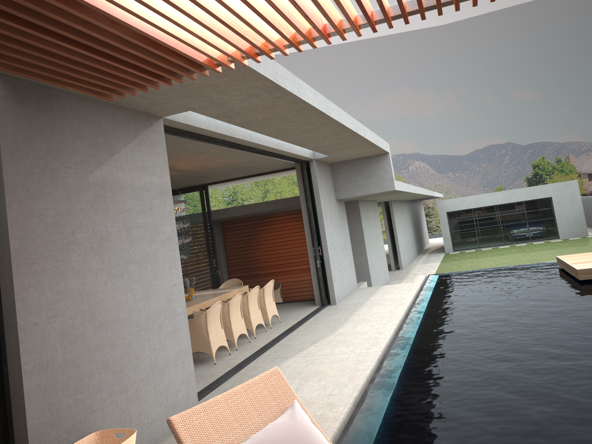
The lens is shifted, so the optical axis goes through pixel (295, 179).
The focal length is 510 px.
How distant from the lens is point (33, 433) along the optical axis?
3551 mm

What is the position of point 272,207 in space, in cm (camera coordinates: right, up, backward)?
(-61, -74, -1336)

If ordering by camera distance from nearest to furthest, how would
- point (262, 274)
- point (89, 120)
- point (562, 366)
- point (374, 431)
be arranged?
1. point (374, 431)
2. point (89, 120)
3. point (562, 366)
4. point (262, 274)

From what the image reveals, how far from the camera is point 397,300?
10.6 meters

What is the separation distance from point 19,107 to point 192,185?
370 inches

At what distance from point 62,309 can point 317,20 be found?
9.55ft

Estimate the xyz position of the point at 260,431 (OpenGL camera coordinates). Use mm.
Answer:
(-151, -1074, -2174)

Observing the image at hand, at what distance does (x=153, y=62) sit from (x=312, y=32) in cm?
113

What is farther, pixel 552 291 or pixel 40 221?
pixel 552 291

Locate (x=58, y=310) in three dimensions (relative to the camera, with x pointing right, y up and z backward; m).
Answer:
(-1.83, -1.01, -3.95)

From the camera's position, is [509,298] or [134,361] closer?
[134,361]

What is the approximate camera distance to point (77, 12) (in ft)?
8.70

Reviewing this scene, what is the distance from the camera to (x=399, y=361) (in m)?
6.32

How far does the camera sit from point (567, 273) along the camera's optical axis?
10867 mm

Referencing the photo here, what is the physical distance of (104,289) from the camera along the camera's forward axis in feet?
14.6

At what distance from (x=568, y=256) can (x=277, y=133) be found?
7.98 meters

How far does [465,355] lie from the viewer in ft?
20.1

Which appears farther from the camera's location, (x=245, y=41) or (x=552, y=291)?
(x=552, y=291)

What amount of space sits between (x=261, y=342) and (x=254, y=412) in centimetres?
631

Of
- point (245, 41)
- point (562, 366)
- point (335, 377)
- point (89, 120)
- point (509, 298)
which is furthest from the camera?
point (509, 298)

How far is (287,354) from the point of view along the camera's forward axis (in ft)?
24.5

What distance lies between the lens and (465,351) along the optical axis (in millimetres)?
6324

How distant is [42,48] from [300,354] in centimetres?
568
